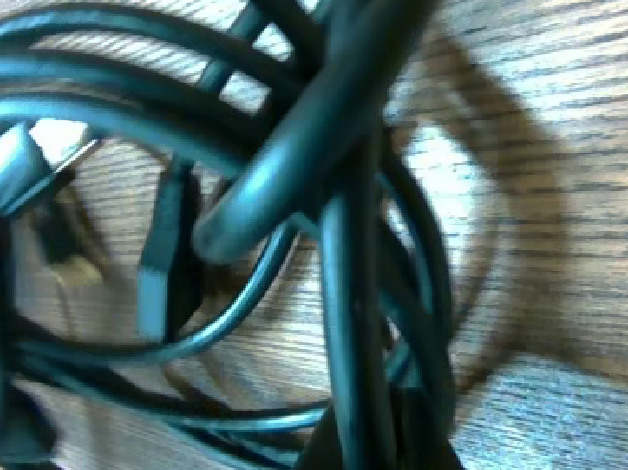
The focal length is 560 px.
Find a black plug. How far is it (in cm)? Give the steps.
Pixel: (169, 278)
Opposite edges: (170, 169), (170, 340)
Apparent size = 340 - 169 = 171 px
True size: about 4.6 cm
Depth = focal length * true size / apparent size = 560 * 4.6 / 171 = 15.1 cm
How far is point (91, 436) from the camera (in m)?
0.224
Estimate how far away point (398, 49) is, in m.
0.061
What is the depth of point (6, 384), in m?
0.157
